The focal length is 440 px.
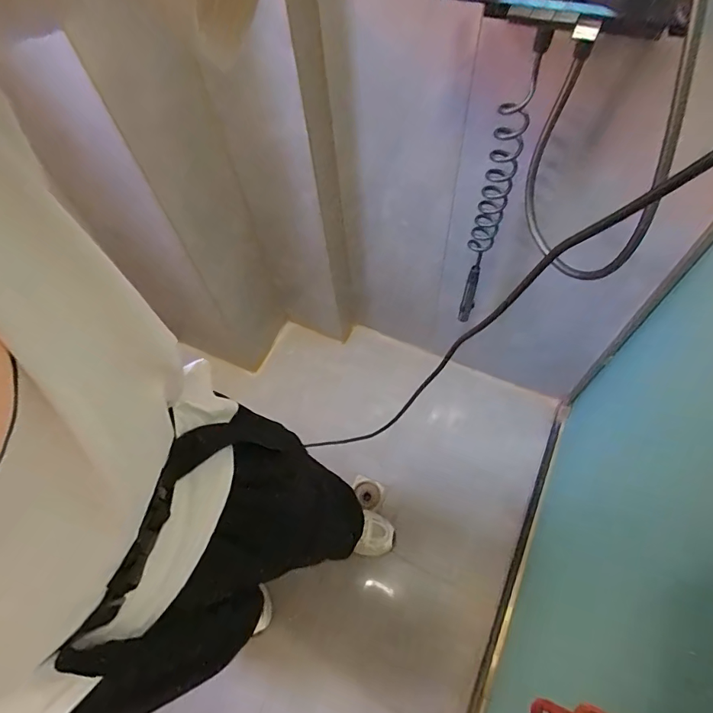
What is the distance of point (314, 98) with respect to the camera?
0.880m

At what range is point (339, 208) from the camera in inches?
43.25

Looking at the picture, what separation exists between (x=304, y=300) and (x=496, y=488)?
86.4 centimetres

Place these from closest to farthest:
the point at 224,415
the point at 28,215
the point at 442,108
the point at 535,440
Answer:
the point at 28,215 < the point at 224,415 < the point at 442,108 < the point at 535,440

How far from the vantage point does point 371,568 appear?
121.6 centimetres

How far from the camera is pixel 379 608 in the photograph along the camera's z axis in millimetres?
1169

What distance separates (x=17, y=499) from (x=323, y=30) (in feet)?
2.734

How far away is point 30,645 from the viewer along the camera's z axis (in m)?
0.253

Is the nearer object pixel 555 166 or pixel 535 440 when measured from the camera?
pixel 555 166

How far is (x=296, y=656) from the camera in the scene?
114.1 cm

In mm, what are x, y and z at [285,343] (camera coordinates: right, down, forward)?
(-241, -46, 1493)

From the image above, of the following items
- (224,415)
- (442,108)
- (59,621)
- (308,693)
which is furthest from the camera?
(308,693)

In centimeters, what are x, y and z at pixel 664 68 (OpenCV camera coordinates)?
(39.1, -36.6, 55.7)

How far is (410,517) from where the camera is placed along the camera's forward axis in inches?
49.69

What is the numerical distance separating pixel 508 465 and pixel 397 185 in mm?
953

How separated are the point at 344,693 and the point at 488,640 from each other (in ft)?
1.243

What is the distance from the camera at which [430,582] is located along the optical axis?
3.785ft

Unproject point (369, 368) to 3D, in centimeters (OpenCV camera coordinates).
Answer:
(4.2, 4.0, 147.0)

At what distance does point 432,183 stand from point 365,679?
1.180 m

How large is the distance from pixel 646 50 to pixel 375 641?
1.302 metres

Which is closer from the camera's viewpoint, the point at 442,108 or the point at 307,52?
the point at 442,108

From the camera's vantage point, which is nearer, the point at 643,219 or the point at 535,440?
the point at 643,219

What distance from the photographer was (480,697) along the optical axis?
101.5cm
